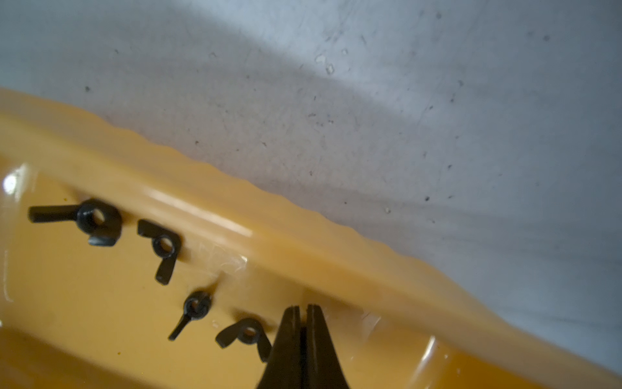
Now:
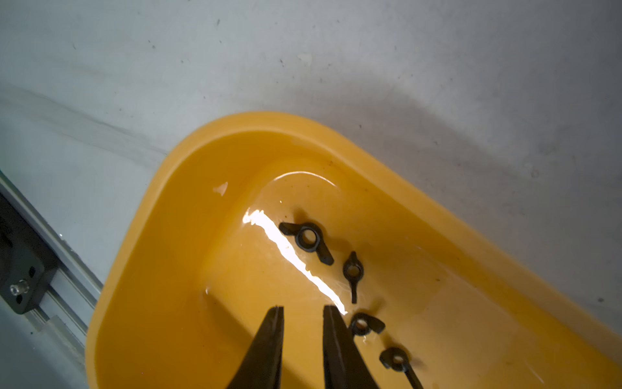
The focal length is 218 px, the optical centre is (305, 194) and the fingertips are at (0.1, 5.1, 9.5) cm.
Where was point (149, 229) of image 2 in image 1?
out of view
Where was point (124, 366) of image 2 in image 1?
out of view
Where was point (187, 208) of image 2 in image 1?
out of view
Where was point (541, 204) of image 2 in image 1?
[346, 105]
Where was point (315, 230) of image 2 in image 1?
[99, 207]
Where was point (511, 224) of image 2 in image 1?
[323, 138]
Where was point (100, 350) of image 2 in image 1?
out of view
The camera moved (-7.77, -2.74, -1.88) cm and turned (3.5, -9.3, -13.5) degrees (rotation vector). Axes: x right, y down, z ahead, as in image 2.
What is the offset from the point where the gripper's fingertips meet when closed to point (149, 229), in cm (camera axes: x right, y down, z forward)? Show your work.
Same point in image 1: out of view, so can't triangulate
Depth by eye ~ 8.4 cm
Right of the camera = (x - centre x) * depth / focal length = (149 - 305) * 8.4 / 218 = -6.0 cm
Down from the camera = (y - centre y) * depth / focal length = (229 - 194) * 8.4 / 218 = 1.3 cm
Offset = (right, down, depth) - fingertips = (-6.0, 1.3, 8.4) - (0.1, 5.1, 9.5) = (-6.1, -3.8, -1.1) cm
Would closing now pinch that exact spot? no
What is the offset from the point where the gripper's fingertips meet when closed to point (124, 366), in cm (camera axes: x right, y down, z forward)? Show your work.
Same point in image 1: out of view, so can't triangulate
Depth by eye ~ 10.5 cm
Right of the camera ~ -8.7 cm
Down from the camera ~ 7.7 cm
Offset = (right, down, depth) - fingertips = (-8.7, 7.7, 10.5) - (0.1, 5.1, 9.5) = (-8.8, 2.6, 1.0) cm
Would closing now pinch that exact spot? no
